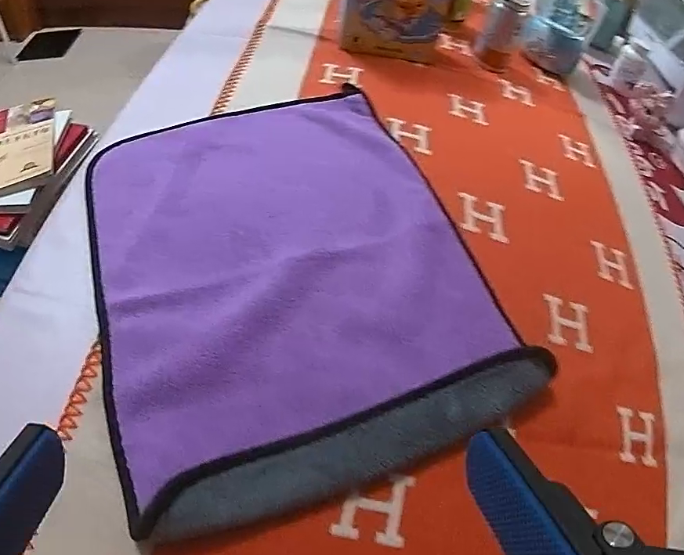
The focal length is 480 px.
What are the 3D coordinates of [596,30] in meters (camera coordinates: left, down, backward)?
(-0.509, -0.467, -0.744)

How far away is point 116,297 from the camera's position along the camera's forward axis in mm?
306

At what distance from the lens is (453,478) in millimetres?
286

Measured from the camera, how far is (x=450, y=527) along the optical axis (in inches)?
10.54

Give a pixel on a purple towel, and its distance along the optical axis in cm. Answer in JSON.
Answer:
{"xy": [287, 264], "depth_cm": 34.5}

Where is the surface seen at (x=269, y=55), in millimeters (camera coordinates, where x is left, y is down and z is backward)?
(78, -263, -525)

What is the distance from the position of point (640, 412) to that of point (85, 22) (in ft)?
8.209

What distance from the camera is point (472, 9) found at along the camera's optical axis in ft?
2.445

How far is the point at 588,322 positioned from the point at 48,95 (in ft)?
6.369

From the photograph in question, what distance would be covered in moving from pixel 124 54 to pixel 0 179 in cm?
150.5

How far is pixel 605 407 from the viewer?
33.8 centimetres

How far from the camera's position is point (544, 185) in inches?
18.79

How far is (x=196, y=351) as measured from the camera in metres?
0.294

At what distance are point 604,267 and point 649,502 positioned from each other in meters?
0.225

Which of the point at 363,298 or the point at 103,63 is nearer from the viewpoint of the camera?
the point at 363,298

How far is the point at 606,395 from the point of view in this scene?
0.345 meters

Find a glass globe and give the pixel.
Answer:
(565, 30)

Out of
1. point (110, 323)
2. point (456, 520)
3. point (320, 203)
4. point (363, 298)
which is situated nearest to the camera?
point (456, 520)

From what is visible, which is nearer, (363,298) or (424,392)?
(424,392)
